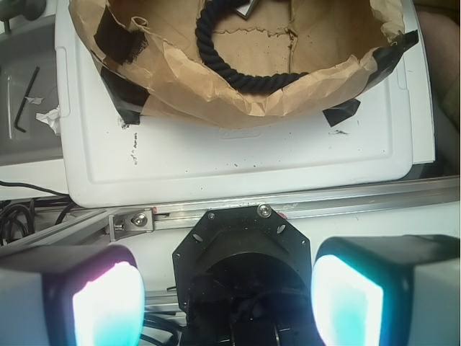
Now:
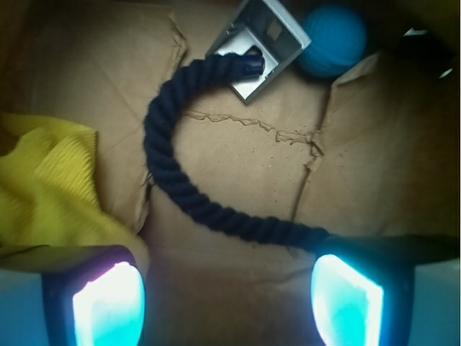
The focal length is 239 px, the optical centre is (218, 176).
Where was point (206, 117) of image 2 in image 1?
[225, 31]
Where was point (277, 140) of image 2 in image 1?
[269, 36]
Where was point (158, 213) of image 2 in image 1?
hidden
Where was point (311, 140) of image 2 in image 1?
[288, 29]
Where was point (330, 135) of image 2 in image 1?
[299, 25]
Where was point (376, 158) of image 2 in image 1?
[329, 32]
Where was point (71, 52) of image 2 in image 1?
[143, 12]
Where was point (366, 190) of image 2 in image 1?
[328, 52]
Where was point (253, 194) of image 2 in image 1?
[262, 70]
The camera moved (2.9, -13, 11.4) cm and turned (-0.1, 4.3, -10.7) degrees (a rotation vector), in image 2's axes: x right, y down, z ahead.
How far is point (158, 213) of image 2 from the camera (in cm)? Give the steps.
In image 1: hidden, so can't triangulate
Depth ≈ 16.2 cm
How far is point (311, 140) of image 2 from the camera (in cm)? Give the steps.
In image 1: (288, 29)
Lens distortion: too large to triangulate
Depth ≈ 15.8 cm
